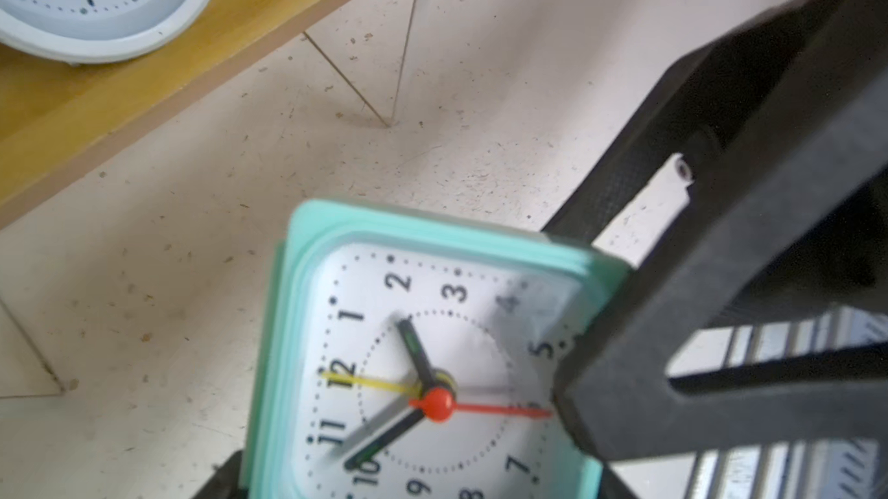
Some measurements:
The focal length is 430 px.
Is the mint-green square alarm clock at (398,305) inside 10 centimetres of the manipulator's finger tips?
Yep.

